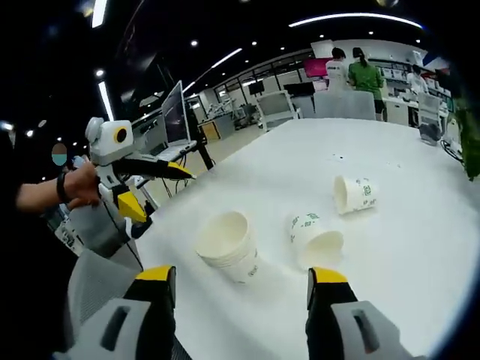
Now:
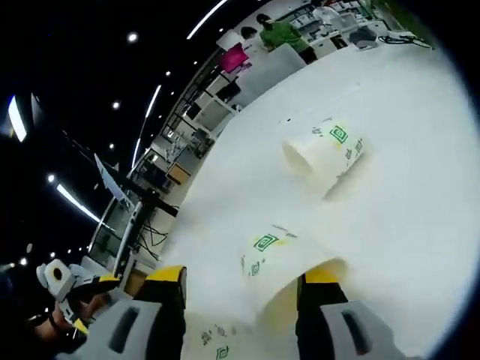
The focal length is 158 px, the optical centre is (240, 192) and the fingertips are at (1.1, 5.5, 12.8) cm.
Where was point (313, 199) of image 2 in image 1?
[333, 212]
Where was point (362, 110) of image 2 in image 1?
[388, 185]
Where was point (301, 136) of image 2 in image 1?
[349, 178]
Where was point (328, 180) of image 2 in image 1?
[349, 207]
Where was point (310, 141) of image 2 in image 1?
[353, 184]
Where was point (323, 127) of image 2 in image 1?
[362, 181]
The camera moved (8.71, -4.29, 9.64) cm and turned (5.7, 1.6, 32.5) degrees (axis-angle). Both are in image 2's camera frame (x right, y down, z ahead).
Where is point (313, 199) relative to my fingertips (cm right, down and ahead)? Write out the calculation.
Same point in image 1: (333, 212)
Lens distortion: too large to triangulate
Depth by eye ≈ 17.3 cm
Right of the camera ≈ 8.6 cm
Down from the camera ≈ 0.8 cm
Offset = (right, down, depth) - fingertips = (8.6, 0.8, 17.3) - (1.1, 5.5, 12.8) = (7.5, -4.7, 4.5) cm
If I closed now, would that point be between the fingertips? no
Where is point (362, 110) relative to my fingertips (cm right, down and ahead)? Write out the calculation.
Same point in image 1: (388, 185)
Lens distortion: too large to triangulate
Depth by eye ≈ 17.3 cm
Right of the camera ≈ 19.8 cm
Down from the camera ≈ -13.3 cm
Offset = (right, down, depth) - fingertips = (19.8, -13.3, 17.3) - (1.1, 5.5, 12.8) = (18.7, -18.8, 4.5) cm
If I closed now, would that point be between the fingertips? no
